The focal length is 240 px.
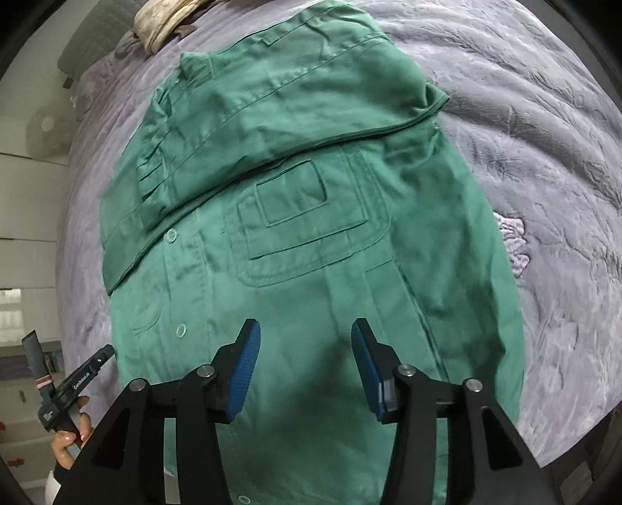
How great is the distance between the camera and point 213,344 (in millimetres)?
184

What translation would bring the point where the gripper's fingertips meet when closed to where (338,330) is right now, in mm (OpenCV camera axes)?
(18, 3, 11)

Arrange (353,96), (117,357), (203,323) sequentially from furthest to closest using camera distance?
(117,357)
(203,323)
(353,96)

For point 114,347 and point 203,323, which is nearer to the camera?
point 203,323

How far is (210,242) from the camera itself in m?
0.21

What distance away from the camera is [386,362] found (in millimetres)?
82

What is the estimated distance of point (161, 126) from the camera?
0.868 feet

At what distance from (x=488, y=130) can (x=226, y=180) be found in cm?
22.8

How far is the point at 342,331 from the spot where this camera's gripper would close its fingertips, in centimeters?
2.3

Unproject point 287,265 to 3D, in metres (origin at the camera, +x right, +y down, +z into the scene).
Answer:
(-0.014, 0.000, 0.174)

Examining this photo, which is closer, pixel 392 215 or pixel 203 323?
pixel 392 215

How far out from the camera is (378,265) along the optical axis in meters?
0.14

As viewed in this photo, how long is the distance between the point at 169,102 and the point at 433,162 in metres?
0.37

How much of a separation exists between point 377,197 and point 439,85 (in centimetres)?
12.2

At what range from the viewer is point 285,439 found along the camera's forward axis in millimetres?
141

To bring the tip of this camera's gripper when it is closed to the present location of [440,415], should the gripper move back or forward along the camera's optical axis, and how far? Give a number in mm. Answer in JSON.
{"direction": "back", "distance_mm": 66}

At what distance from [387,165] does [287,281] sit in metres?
0.11

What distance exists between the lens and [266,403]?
14.9 cm

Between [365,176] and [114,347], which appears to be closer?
[365,176]

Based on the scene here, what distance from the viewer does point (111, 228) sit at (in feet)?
1.04

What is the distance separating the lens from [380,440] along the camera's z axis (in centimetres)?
11.4

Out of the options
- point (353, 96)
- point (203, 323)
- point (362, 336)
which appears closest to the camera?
point (362, 336)

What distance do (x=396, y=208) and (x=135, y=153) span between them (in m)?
0.40

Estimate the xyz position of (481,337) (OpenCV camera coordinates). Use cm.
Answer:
(9.5, 3.9, 10.0)

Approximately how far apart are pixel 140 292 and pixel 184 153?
0.19 metres

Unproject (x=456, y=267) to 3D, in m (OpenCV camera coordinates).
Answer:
(0.084, 0.001, 0.115)

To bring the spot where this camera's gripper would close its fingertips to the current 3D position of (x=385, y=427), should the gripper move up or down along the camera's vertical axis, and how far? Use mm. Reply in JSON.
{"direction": "down", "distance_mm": 61}
